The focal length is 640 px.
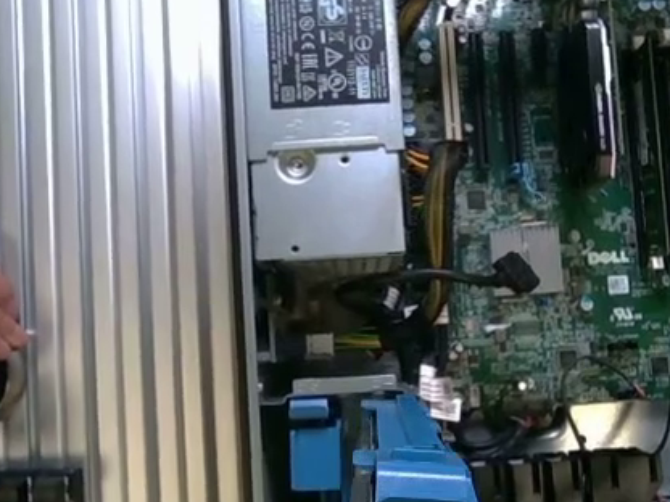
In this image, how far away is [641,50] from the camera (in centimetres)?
40.8

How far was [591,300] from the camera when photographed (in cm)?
40.5

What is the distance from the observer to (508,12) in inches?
17.11

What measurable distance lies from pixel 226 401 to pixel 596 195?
11.11 inches

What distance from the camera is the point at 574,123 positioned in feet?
1.26

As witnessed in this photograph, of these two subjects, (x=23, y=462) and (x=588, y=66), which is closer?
(x=588, y=66)

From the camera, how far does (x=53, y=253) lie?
1.470ft

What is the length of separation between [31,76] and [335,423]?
355mm

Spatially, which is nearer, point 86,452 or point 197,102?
point 86,452

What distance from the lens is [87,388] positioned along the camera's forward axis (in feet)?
1.42

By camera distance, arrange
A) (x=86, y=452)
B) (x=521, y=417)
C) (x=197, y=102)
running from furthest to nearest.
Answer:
(x=197, y=102) > (x=86, y=452) > (x=521, y=417)

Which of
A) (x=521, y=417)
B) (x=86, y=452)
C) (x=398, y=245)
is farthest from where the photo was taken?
(x=86, y=452)

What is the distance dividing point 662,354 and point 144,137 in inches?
14.95

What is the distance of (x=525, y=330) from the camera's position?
0.40 meters

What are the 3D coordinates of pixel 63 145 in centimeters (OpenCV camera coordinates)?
(-19.1, -7.4, 45.9)

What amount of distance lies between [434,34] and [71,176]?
0.878ft

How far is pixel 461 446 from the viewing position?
39.1 centimetres

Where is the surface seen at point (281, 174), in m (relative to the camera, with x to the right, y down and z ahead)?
(-0.023, -0.032, 0.273)

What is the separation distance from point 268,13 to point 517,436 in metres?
0.28

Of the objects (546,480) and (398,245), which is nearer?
(398,245)

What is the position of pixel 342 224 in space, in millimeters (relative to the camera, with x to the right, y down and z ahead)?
(3, -11, 269)

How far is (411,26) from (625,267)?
204 mm

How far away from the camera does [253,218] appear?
27.0 cm
